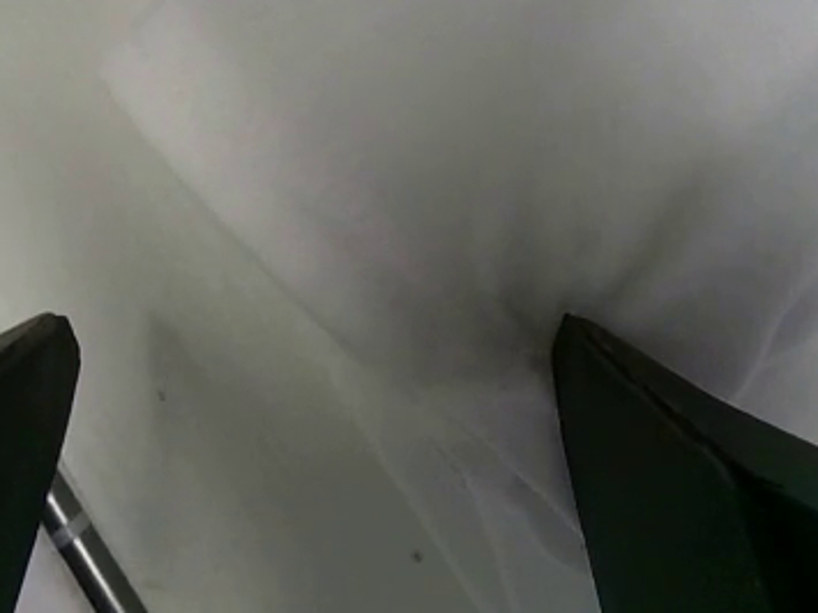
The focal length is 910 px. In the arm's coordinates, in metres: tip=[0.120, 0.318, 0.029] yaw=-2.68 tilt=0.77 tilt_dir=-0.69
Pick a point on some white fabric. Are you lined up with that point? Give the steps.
White fabric: at (664, 24)
Going straight down, the gripper lands at: (351, 313)
Error right in the image ≈ 0.051 m
Error up in the image ≈ 0.051 m
Image right, in the arm's axes = (cos(yaw), sin(yaw)) = (cos(-2.68), sin(-2.68)) = (-0.895, -0.445)
Image up, in the arm's axes = (-sin(yaw), cos(yaw)) = (0.445, -0.895)
Move = error right × image right + error up × image up = 0.051 × (-0.895, -0.445) + 0.051 × (0.445, -0.895) = (-0.023, -0.068) m
Target = tip + move = (0.120, 0.318) + (-0.023, -0.068) = (0.097, 0.250) m
Length of the move = √((-0.023)² + (-0.068)²) = 0.072 m
Lined up (within 0.02 m)? 0.072 ≥ 0.02, so no
